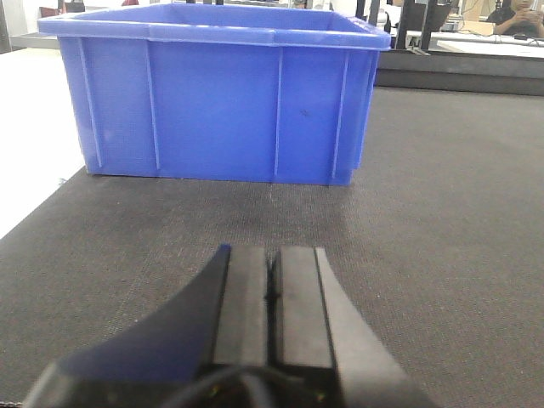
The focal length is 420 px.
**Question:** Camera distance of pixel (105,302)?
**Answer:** 29.9 cm

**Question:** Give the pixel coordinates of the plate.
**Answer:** plate not visible

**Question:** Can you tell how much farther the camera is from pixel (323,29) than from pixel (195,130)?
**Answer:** 30.4 cm

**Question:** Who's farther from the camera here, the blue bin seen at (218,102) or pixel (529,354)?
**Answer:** the blue bin seen at (218,102)

